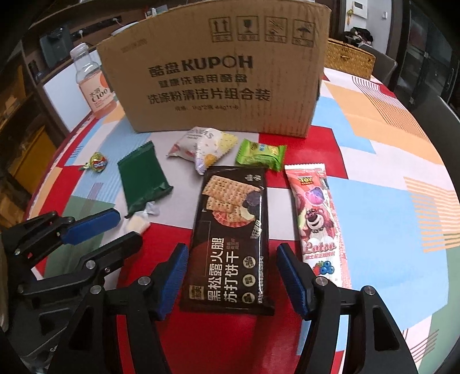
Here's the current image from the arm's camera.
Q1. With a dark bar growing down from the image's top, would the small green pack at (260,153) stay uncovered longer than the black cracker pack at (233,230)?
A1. No.

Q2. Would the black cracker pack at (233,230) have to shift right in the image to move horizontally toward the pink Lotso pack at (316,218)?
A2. Yes.

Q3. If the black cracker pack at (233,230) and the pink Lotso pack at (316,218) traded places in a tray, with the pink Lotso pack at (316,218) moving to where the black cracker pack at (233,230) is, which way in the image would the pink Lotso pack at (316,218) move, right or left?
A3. Left.

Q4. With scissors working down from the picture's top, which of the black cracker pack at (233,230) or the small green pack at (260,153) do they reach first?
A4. The small green pack.

